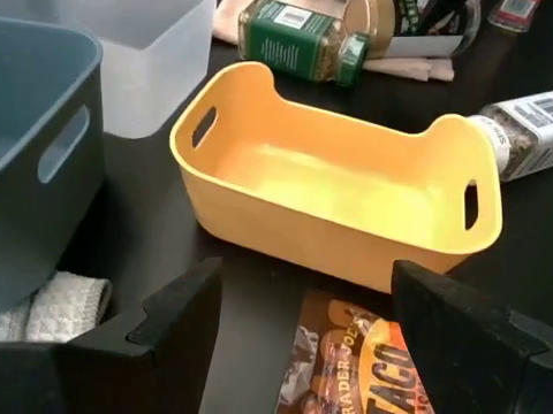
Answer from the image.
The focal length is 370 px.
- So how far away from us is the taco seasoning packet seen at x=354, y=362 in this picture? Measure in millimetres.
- The taco seasoning packet seen at x=354, y=362 lies at roughly 170mm from the camera.
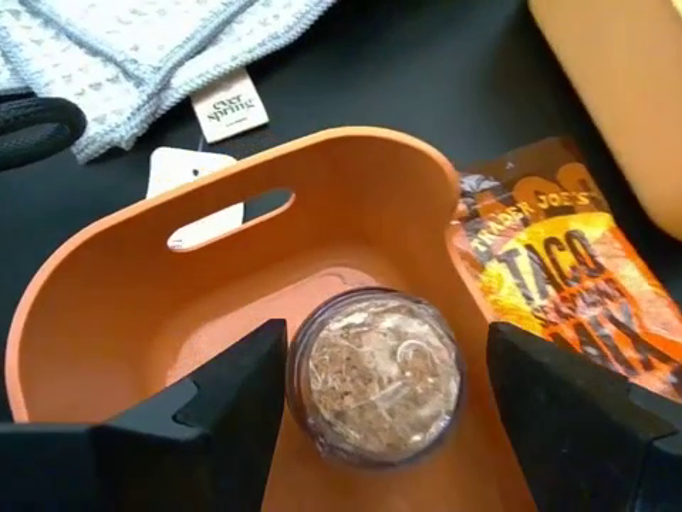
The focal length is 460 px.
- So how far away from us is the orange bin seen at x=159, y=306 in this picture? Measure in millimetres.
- The orange bin seen at x=159, y=306 lies at roughly 138mm from the camera.
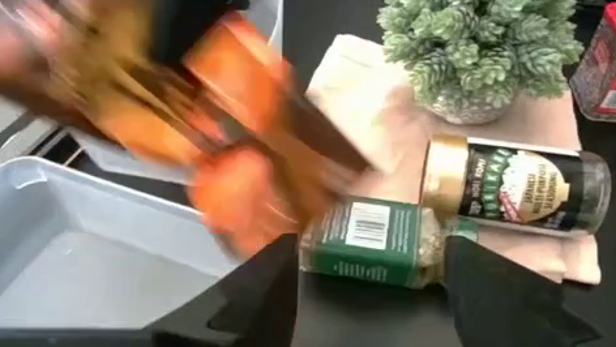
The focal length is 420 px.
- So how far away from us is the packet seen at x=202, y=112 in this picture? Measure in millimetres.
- The packet seen at x=202, y=112 lies at roughly 122mm from the camera.
